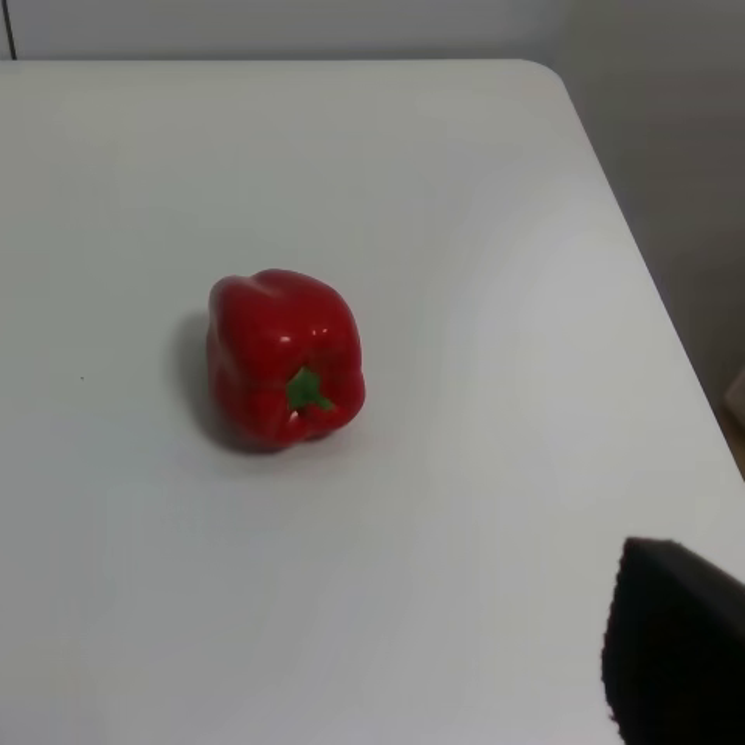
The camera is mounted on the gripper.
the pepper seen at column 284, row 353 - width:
73 millimetres.
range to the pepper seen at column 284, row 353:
423 millimetres.
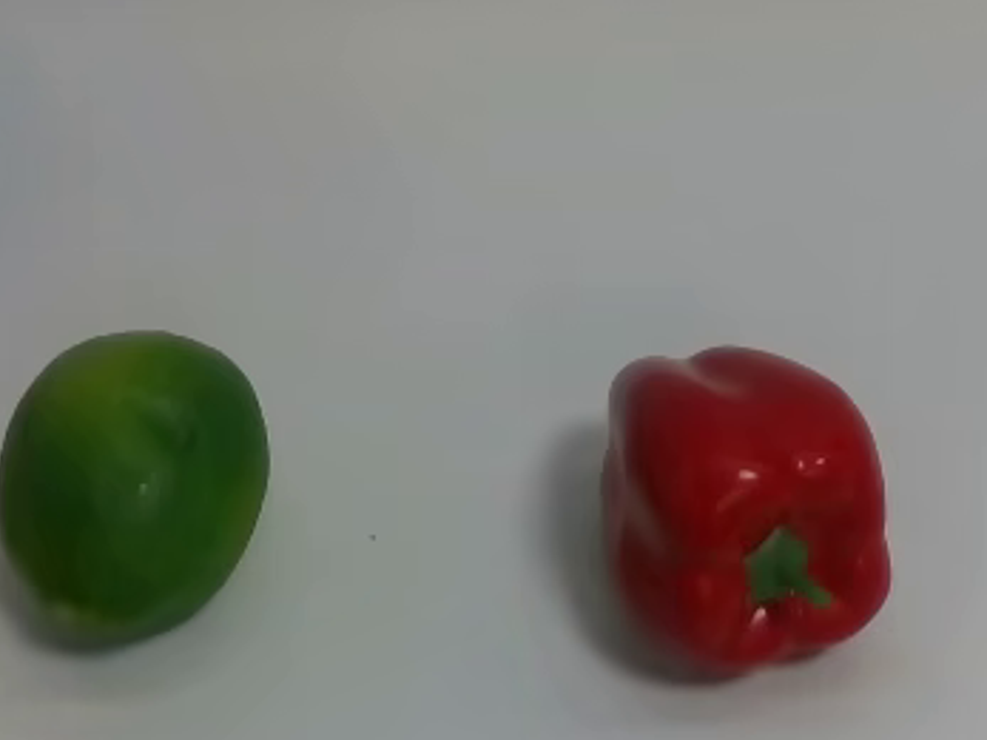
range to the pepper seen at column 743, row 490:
422 millimetres.
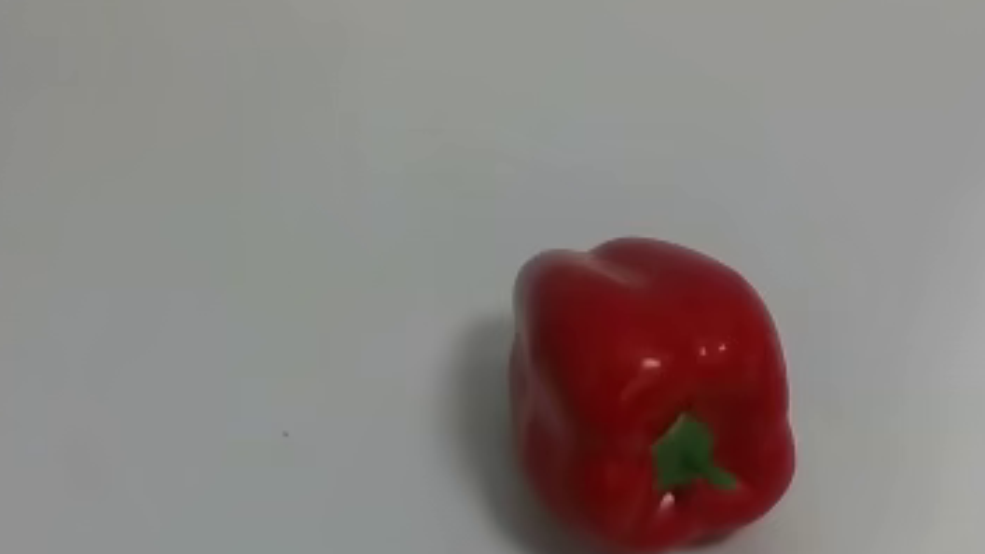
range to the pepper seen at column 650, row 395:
424 millimetres.
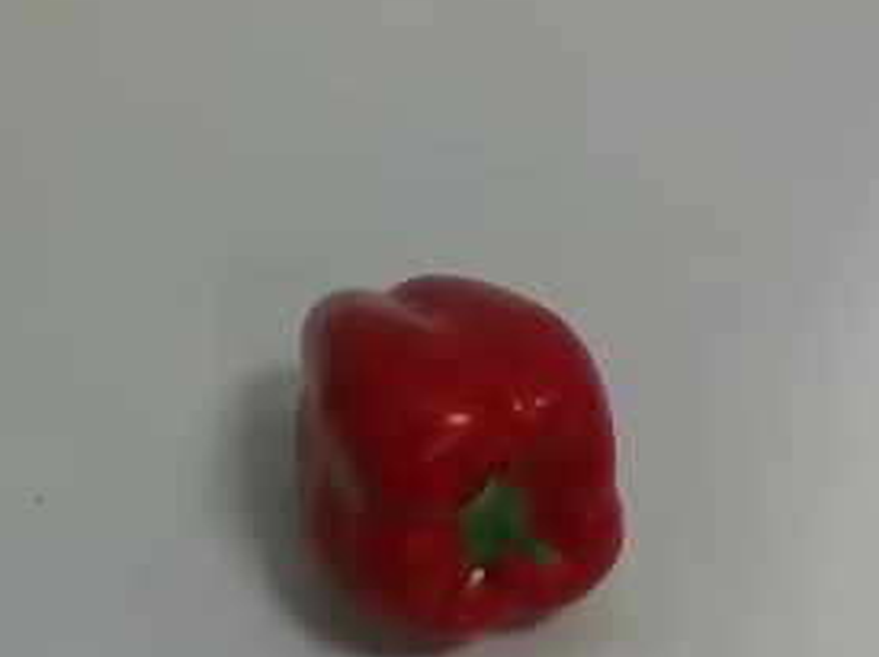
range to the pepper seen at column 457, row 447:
423 millimetres.
